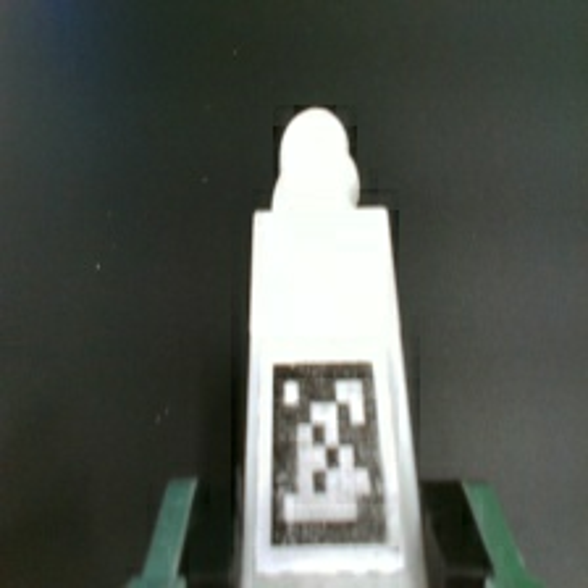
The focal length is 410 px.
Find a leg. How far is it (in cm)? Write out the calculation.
Position in the image: (326, 303)
Opposite edges: (250, 347), (400, 347)
Span in pixels = 400 - 250 = 150 px
Actual span ≈ 2.5 cm
Distance from the camera = focal length · actual span / span in pixels = 410 · 2.5 / 150 = 6.8 cm
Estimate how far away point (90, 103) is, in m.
0.154
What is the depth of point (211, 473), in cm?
10.6
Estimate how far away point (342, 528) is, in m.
0.069
